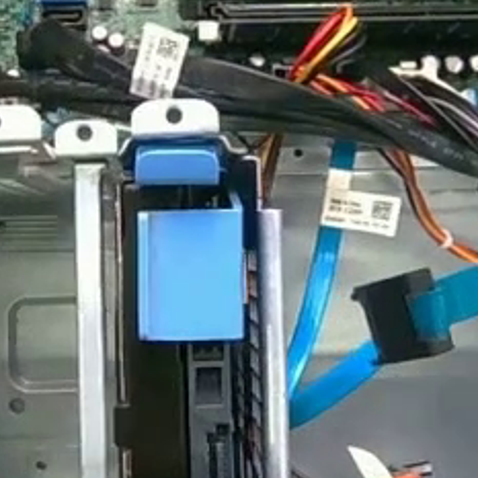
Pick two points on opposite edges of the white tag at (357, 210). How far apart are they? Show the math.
Actual size: about 2.3 cm
Edge pixels: (325, 205), (398, 217)
Apparent size = sqrt((398 - 325)^2 + (217 - 205)^2) = 74 px
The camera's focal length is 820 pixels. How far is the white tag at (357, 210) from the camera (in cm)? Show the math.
Distance = focal length * actual size / apparent size = 820 * 2.3 / 74 = 25.5 cm
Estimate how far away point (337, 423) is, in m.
0.320
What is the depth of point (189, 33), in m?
0.303
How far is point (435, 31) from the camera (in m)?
0.285
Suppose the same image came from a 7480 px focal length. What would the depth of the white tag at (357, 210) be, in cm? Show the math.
Distance = focal length * actual size / apparent size = 7480 * 2.3 / 74 = 232.5 cm
